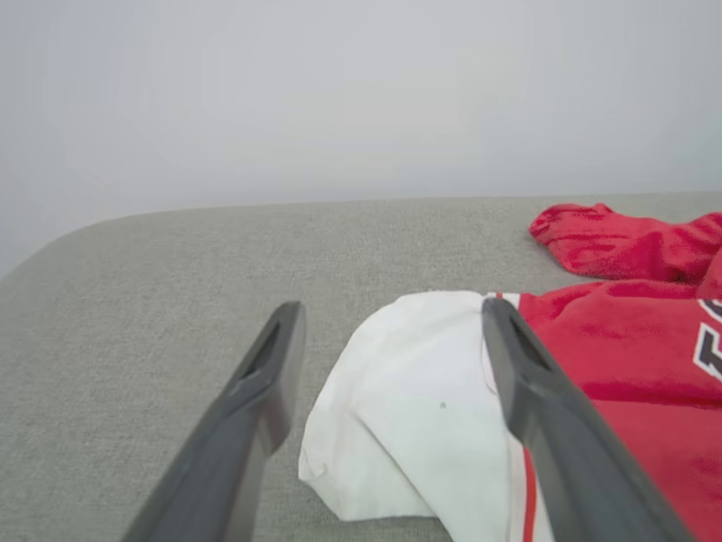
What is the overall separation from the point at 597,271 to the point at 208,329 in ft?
0.819

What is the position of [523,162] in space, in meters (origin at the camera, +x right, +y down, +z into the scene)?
(0.196, -0.131, 0.517)

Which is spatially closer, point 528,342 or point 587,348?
point 528,342

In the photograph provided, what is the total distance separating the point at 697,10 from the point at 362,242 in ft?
1.428

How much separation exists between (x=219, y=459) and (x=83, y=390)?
241 mm

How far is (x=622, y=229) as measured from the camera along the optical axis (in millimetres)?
280

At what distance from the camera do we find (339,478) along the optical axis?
190 millimetres

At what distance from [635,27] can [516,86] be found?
0.134 meters

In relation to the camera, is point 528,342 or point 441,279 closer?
point 528,342

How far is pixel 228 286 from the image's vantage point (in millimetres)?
318

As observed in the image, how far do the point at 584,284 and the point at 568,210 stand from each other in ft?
0.233

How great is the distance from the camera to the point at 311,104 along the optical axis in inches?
19.25

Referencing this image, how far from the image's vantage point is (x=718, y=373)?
186 millimetres

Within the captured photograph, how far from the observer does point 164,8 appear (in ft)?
1.442

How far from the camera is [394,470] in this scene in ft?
0.615

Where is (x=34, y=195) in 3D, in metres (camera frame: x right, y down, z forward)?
(-0.415, -0.096, 0.586)

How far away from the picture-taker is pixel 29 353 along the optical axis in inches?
11.76

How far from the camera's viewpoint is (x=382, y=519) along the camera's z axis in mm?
185

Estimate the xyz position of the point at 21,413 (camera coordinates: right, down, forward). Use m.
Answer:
(-0.186, 0.078, 0.258)

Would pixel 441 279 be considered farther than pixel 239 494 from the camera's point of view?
Yes

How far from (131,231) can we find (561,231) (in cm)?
36.0

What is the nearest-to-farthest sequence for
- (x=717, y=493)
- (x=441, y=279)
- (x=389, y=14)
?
1. (x=717, y=493)
2. (x=441, y=279)
3. (x=389, y=14)

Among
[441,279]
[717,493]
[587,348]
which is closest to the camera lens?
[717,493]
